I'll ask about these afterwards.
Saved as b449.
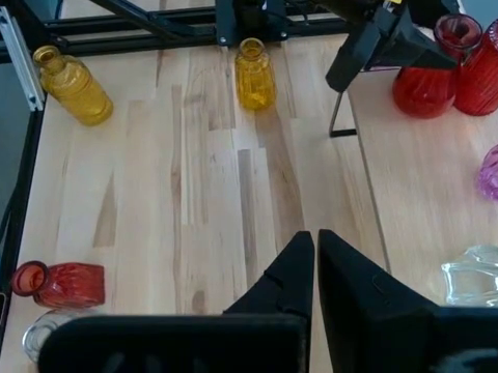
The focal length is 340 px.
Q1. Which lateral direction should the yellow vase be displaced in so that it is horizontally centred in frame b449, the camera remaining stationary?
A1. Right

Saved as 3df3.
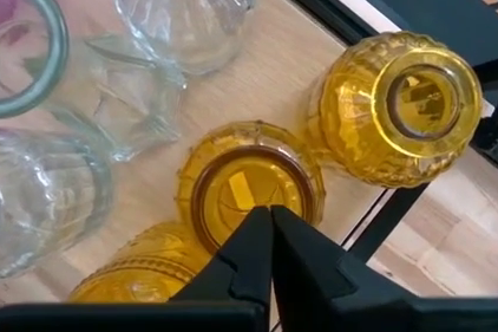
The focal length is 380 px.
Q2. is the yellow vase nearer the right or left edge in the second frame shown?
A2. Right

